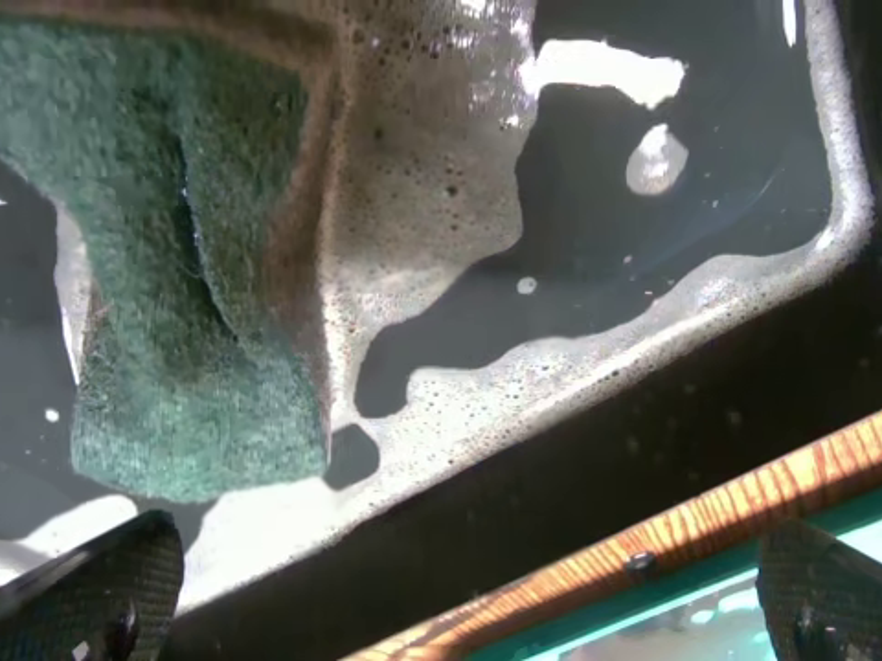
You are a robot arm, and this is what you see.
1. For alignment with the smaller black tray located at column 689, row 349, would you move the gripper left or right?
right
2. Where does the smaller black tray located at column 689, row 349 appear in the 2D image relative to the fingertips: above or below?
above
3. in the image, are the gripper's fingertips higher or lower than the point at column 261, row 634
higher
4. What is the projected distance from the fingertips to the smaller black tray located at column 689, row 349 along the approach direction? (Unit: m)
~0.066 m
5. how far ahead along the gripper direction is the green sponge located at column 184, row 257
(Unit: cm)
~1.8 cm
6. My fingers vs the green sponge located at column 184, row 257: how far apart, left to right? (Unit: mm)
left by 44 mm
